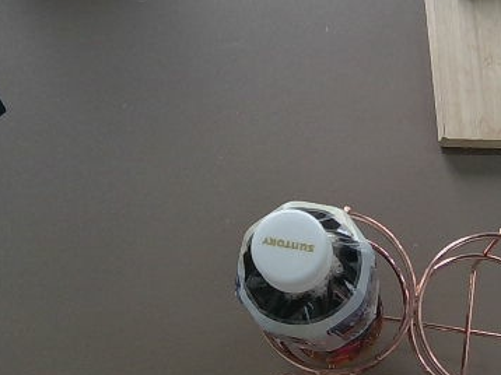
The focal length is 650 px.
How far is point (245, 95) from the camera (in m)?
0.529
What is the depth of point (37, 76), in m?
0.515
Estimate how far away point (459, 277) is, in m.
0.490
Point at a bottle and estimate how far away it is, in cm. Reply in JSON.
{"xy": [307, 266], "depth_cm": 29.5}
